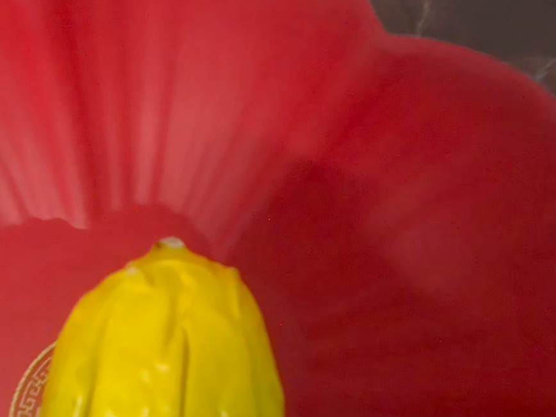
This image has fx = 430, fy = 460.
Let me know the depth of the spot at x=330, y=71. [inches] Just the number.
4.6
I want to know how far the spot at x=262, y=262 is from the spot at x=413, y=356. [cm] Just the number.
4.8
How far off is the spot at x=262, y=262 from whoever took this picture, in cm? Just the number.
14.0
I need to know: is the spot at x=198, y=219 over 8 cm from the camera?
yes
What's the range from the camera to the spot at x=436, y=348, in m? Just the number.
0.125
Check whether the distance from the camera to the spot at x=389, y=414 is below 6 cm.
no
